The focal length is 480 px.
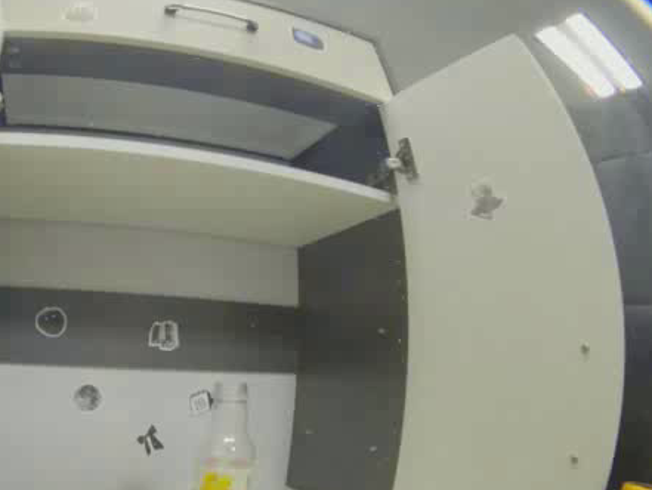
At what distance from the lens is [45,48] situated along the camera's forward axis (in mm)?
440

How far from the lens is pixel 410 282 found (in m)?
0.587

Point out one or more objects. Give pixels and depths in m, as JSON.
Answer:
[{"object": "cabinet", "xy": [170, 188], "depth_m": 0.551}, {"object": "slim metal handle", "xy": [212, 15], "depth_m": 0.545}, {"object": "bottle", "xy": [222, 470], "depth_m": 0.420}]

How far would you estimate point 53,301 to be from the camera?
0.584 meters

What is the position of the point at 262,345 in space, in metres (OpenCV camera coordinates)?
(-0.101, 0.183, 0.747)

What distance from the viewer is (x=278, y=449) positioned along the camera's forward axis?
0.713m

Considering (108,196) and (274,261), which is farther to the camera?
(274,261)

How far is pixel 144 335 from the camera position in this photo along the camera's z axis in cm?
64.3

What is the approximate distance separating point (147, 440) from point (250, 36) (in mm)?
655

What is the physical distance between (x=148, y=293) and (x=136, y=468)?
0.302 meters

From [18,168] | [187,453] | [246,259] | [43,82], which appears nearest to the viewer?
[18,168]

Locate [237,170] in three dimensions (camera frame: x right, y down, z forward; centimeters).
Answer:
(-9.3, -9.3, 52.3)

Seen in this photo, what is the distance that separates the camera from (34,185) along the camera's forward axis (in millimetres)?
483

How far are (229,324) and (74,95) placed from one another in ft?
1.486

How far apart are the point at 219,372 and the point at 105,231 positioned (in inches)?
11.98

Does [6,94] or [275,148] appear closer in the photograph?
[6,94]

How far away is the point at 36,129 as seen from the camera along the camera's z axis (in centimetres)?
62.6

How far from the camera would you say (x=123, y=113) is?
0.634 metres
